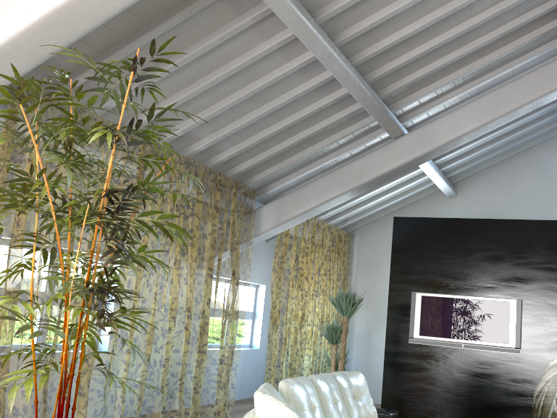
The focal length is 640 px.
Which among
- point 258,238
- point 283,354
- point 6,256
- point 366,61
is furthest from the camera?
point 283,354

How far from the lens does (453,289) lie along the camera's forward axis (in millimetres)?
7957

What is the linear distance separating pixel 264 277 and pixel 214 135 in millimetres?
3805

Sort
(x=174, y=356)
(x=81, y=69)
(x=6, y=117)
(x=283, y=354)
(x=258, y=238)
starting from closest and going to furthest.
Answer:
1. (x=6, y=117)
2. (x=81, y=69)
3. (x=258, y=238)
4. (x=174, y=356)
5. (x=283, y=354)

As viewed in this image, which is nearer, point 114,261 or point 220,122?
point 114,261

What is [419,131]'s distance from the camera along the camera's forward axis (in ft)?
22.5

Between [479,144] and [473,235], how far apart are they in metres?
1.52

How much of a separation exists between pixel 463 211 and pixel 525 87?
3.54 metres

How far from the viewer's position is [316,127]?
6.66 meters

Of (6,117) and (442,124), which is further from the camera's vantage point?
(442,124)

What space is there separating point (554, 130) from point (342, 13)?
5.57 m

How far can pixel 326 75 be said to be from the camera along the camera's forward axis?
5744 millimetres

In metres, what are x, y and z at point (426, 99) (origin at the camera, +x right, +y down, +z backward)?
(1.62, -1.20, -6.95)

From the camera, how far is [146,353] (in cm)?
1262

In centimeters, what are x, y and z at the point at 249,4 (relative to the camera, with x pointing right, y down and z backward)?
(-21, -147, -460)

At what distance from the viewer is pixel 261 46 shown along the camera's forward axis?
16.6ft

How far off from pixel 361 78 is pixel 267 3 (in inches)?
70.3

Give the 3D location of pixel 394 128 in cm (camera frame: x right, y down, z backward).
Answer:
(123, -85, -673)

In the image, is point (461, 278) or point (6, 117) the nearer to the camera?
point (6, 117)

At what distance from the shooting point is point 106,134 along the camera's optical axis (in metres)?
3.24

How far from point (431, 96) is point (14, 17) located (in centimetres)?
469

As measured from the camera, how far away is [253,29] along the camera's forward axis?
4875 mm

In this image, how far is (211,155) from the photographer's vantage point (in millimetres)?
6559
